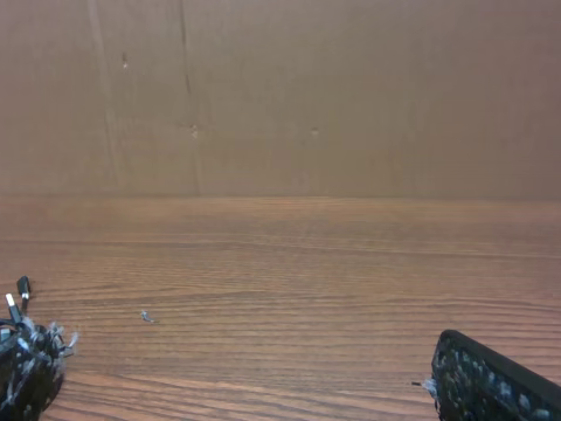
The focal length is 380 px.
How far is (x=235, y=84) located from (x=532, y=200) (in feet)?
1.63

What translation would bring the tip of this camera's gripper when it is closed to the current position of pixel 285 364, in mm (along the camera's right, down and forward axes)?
(12, 96, 229)

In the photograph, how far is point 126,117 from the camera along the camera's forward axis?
602mm

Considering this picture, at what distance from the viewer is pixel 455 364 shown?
89 millimetres

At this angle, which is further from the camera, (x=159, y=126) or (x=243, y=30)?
(x=159, y=126)

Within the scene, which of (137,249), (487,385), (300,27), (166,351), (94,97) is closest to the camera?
(487,385)

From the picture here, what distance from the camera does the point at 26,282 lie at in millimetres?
414

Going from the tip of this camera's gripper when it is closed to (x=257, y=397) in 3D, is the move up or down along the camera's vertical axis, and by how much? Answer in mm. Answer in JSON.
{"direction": "down", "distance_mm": 110}

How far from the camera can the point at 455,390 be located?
0.292 feet

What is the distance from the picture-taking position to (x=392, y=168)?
0.62m

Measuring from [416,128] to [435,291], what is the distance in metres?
0.28

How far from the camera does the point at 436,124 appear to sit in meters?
0.58

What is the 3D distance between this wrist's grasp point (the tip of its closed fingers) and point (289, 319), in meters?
0.29

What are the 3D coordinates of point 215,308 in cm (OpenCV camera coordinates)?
(-6.7, 10.0, 38.6)

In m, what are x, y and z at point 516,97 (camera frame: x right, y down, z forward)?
(0.333, -0.161, 0.563)

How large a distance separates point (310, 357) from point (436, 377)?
24.9 centimetres

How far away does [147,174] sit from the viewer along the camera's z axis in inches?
25.34

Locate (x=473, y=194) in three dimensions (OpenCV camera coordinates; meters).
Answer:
(0.306, -0.025, 0.628)

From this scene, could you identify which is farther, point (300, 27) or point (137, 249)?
point (300, 27)

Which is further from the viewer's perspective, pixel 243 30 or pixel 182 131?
pixel 182 131

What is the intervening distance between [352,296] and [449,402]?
32.0 centimetres

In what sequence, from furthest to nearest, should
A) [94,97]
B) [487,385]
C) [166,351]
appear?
[94,97] → [166,351] → [487,385]

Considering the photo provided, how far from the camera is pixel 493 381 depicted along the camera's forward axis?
7.6 cm

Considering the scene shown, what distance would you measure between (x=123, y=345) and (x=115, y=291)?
0.288ft

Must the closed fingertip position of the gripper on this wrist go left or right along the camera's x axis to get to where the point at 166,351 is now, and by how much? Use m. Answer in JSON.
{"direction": "left", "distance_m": 0.095}

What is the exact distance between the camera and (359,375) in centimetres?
31.4

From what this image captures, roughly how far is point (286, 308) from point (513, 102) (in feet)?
1.48
